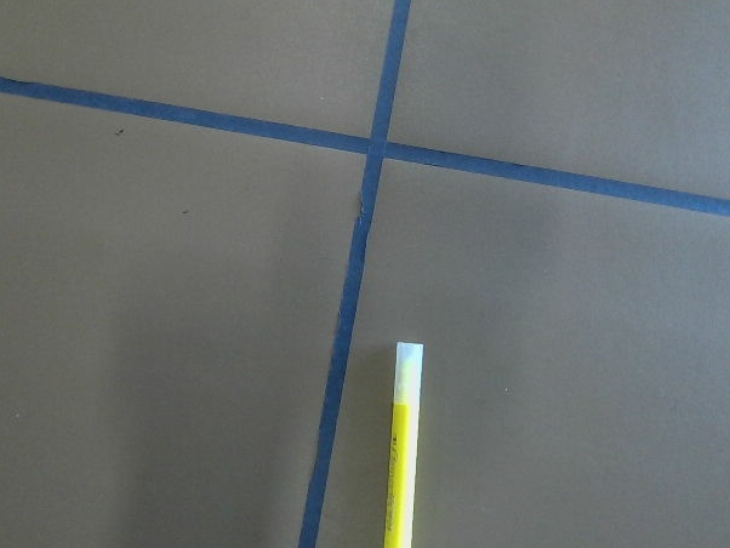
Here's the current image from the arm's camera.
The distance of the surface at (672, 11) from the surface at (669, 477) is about 29 cm.
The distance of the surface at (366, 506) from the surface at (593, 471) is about 14 cm.
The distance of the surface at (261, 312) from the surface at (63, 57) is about 21 cm.
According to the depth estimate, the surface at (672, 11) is 36 cm from the camera.
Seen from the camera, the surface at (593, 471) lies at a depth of 34 cm.
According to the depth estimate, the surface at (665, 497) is 34 cm from the camera.
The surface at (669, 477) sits 34 cm from the camera.
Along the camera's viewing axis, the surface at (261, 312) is 34 cm out.
